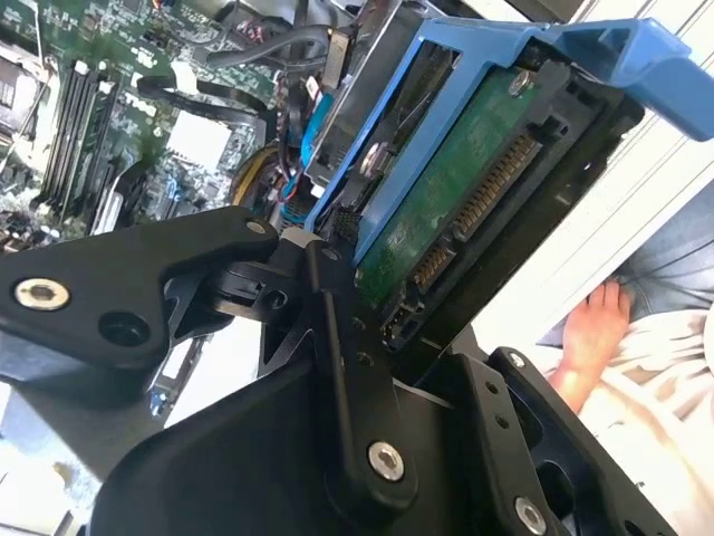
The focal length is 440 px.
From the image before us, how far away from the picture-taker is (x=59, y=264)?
70 millimetres

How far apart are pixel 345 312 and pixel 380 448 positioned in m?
0.032

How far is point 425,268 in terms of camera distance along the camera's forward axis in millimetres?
103

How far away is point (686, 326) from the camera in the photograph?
683mm

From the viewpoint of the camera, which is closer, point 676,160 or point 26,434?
point 26,434

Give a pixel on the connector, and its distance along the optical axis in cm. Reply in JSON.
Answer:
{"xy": [480, 206], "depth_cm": 9.4}

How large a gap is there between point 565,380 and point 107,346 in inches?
27.81

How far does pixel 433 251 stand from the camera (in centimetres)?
10.1

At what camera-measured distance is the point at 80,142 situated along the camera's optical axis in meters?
0.369

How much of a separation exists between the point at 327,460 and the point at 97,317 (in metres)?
0.040

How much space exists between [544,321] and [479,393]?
488 millimetres

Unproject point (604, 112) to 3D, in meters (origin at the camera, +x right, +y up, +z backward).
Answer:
(0.045, 0.028, -0.079)

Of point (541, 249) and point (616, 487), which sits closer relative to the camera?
point (616, 487)

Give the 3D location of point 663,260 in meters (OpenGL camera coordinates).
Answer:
(0.505, 0.011, -0.718)

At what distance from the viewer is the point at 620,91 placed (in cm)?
7.5

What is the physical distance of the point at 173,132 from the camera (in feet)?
1.247

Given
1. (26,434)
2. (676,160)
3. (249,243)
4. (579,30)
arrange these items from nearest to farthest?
(26,434), (579,30), (249,243), (676,160)

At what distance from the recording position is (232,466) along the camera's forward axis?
0.060 m
